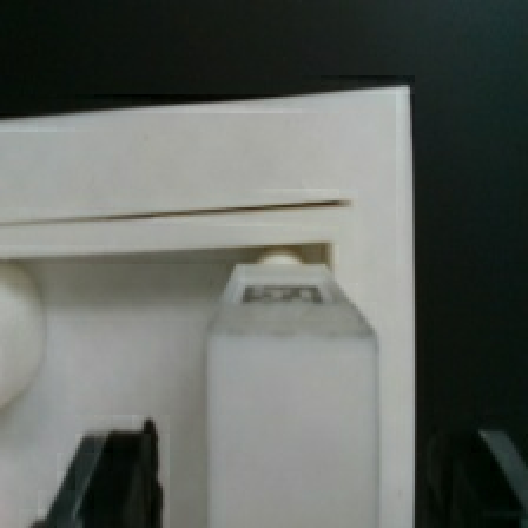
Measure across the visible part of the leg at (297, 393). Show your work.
Physical span ≈ 2.9 cm
Edge pixels: (208, 393), (375, 393)
Span in the image = 375 - 208 = 167 px
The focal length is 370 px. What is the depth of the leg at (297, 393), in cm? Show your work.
Depth = focal length * physical span / span in the image = 370 * 2.9 / 167 = 6.4 cm
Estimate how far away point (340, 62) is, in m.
0.150
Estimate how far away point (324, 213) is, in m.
0.124
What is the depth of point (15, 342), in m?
0.139
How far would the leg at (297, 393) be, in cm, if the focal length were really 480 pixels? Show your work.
Depth = focal length * physical span / span in the image = 480 * 2.9 / 167 = 8.3 cm
